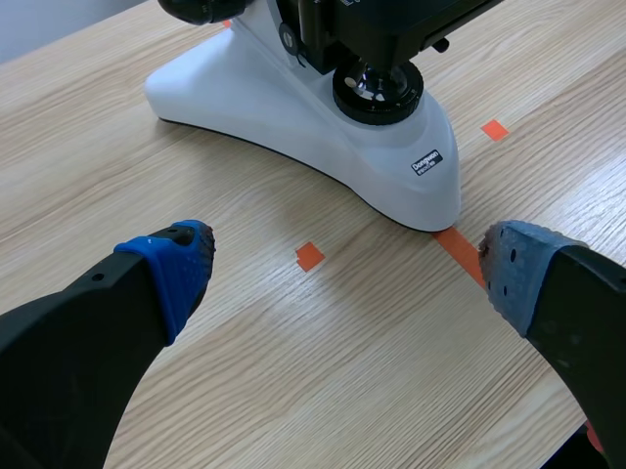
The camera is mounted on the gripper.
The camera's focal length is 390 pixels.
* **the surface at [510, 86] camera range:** 0.383 metres.
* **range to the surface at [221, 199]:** 0.333 metres.
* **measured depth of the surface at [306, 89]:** 0.280 metres.
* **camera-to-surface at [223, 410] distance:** 0.260 metres.
